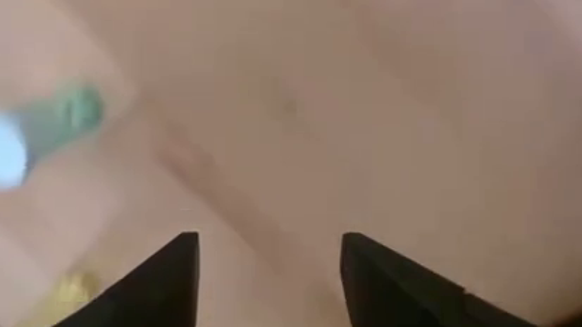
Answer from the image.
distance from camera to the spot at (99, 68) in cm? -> It's about 19.8 centimeters away.
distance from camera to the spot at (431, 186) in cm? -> It's about 20.8 centimeters away.
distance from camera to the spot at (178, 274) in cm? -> It's about 7.9 centimeters away.
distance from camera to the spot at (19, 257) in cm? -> It's about 24.0 centimeters away.
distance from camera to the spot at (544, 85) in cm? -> It's about 19.0 centimeters away.
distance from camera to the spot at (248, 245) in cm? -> It's about 22.6 centimeters away.
